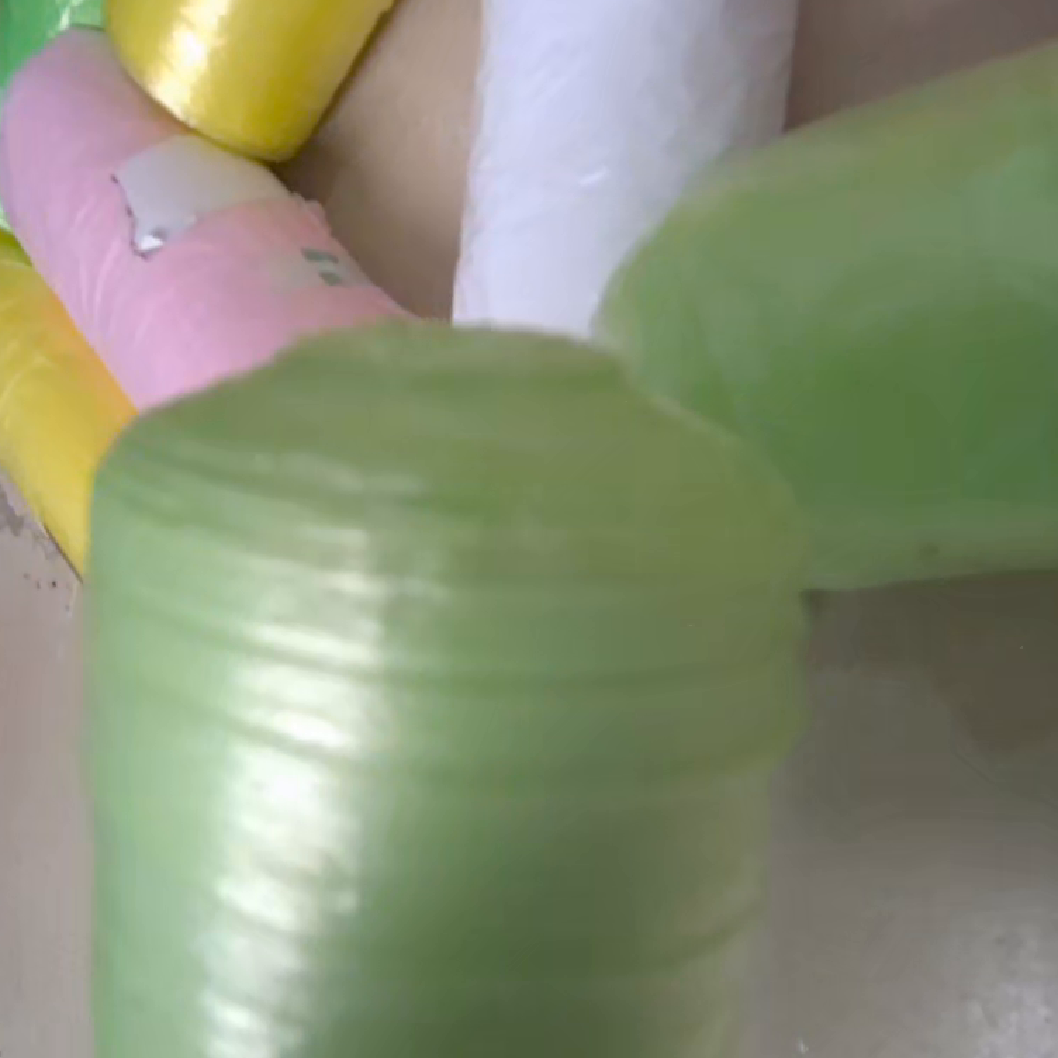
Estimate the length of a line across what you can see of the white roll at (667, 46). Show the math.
Real size ≈ 4.1 cm
Endpoints: (482, 32), (791, 56)
Apparent size = √((791 − 482)² + (56 − 32)²) = 310 px
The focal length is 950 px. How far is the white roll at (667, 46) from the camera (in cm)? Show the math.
Distance from the camera = focal length × real size ÷ apparent size = 950 × 4.1 ÷ 310 = 12.6 cm
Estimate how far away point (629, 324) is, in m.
0.112
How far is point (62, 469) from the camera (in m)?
0.216
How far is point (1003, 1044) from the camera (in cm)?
13.4
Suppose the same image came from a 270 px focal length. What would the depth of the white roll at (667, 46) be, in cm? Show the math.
Distance from the camera = focal length × real size ÷ apparent size = 270 × 4.1 ÷ 310 = 3.6 cm
